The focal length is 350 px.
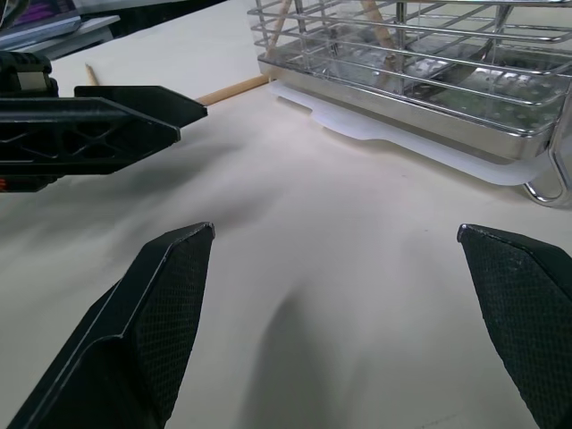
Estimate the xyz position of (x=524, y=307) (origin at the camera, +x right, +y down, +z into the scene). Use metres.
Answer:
(0.050, 0.019, 0.072)

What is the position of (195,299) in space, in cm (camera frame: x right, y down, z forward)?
(-2.1, 2.1, 8.5)

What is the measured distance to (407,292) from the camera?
11.6 centimetres

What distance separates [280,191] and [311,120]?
0.073 m

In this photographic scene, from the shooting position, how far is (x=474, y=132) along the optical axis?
0.154 metres

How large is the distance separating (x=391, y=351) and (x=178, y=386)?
6.2cm

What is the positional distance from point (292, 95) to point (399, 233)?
149 mm

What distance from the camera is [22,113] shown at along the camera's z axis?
0.378 feet

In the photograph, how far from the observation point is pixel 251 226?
0.157m

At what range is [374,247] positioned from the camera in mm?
135

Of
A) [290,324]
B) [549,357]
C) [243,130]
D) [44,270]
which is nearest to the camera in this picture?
[549,357]

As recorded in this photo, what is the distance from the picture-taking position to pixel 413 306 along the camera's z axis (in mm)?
112

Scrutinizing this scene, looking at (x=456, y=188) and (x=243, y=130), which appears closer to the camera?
(x=456, y=188)

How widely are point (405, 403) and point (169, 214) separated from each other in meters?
0.131

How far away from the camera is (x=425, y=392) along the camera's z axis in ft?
0.303

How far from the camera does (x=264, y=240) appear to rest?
0.486 ft

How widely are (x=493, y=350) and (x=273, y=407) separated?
62 millimetres

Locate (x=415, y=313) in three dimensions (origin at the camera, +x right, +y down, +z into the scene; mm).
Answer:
(41, 31, 110)

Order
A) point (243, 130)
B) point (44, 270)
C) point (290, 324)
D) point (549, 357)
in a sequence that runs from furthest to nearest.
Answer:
point (243, 130) > point (44, 270) > point (290, 324) > point (549, 357)

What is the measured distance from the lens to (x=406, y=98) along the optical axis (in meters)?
0.179

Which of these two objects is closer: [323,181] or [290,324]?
[290,324]

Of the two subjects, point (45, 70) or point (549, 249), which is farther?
point (45, 70)

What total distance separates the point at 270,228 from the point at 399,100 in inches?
3.82
